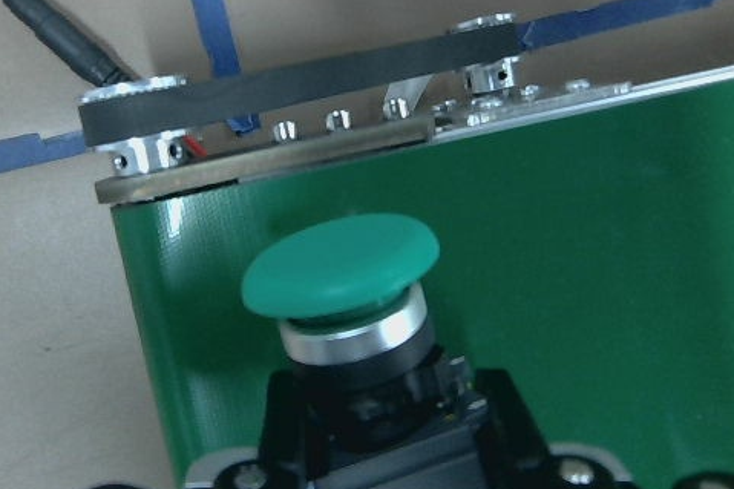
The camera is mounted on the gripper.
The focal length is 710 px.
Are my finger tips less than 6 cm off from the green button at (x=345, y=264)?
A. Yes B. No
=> A
